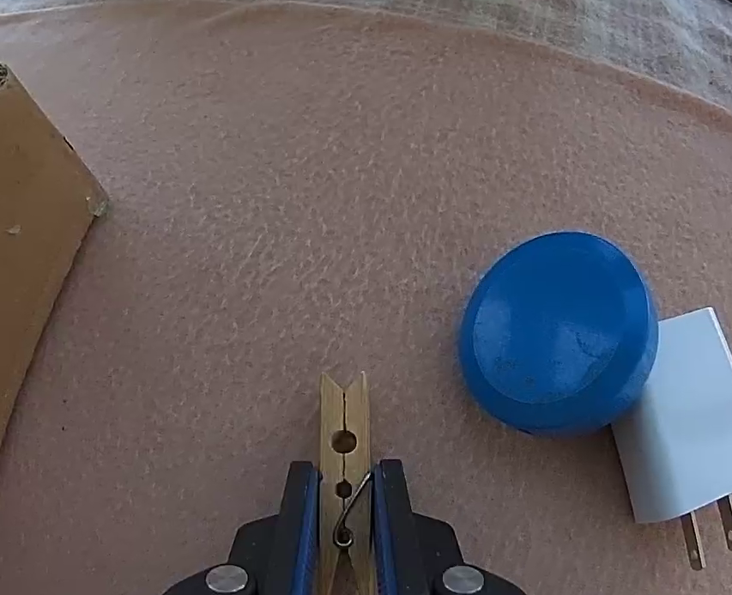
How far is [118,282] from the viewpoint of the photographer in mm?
155

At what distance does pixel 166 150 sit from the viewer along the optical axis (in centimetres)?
17.6

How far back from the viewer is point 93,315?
151mm

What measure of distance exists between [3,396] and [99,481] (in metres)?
0.041

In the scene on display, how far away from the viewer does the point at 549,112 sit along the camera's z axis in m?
0.172

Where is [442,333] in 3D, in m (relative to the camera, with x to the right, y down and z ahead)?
(0.020, 0.010, 0.141)

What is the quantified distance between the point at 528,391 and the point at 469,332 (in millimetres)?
21

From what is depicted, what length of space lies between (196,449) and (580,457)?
0.332ft

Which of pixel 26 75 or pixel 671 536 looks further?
pixel 26 75

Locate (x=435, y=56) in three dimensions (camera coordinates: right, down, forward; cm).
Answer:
(2.7, -9.2, 18.6)

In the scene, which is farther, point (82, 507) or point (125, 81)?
point (125, 81)

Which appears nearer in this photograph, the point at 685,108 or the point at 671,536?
the point at 671,536

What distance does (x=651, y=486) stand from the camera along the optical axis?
10.4cm

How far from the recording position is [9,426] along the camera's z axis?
137 mm

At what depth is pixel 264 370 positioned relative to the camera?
0.460 ft

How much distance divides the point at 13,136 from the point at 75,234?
0.045 m

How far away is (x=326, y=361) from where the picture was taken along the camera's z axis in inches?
5.52
